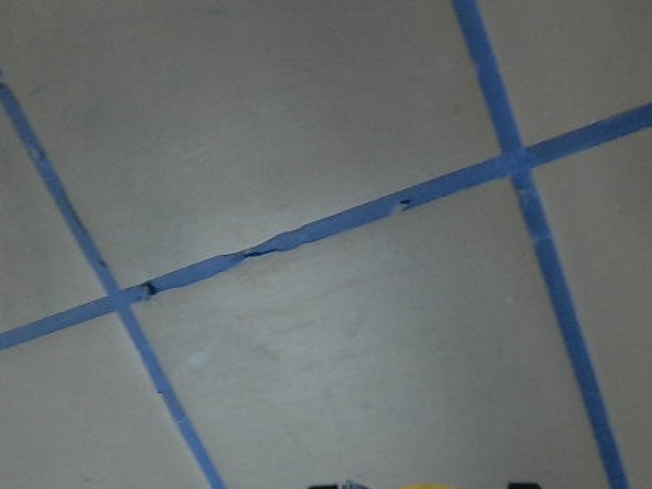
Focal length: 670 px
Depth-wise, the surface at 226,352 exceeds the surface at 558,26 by 10.7 centimeters.
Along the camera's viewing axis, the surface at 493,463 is 36.9 centimeters out.
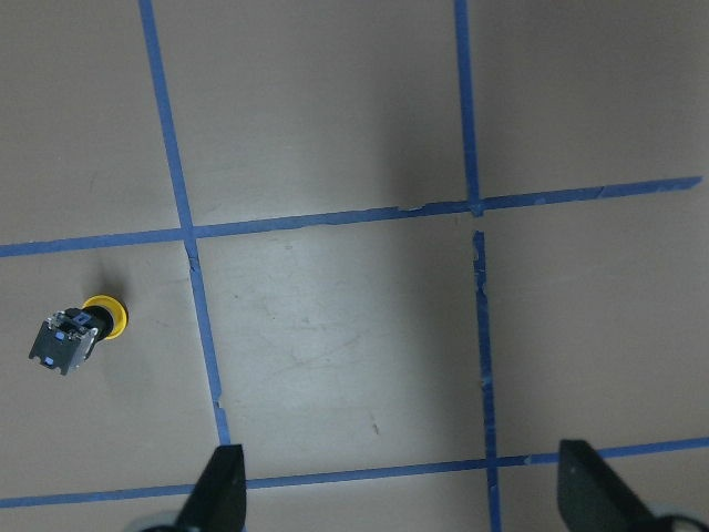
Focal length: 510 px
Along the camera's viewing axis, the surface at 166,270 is 43.8 centimeters out.
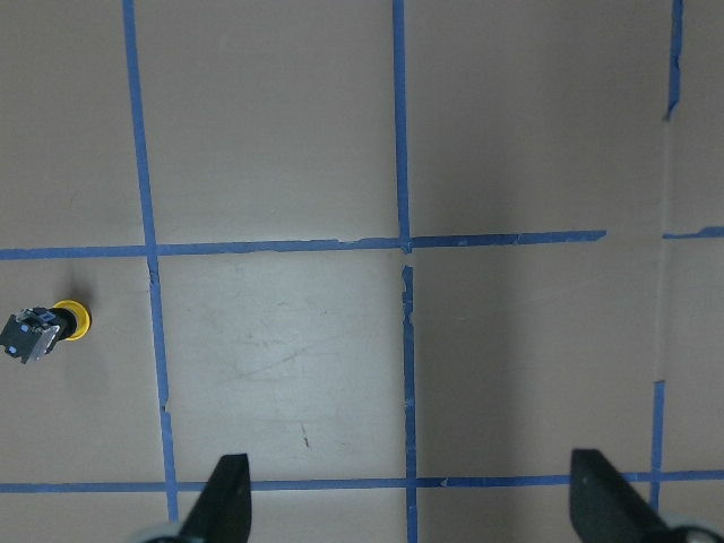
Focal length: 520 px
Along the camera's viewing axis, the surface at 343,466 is 52.1 centimeters out.
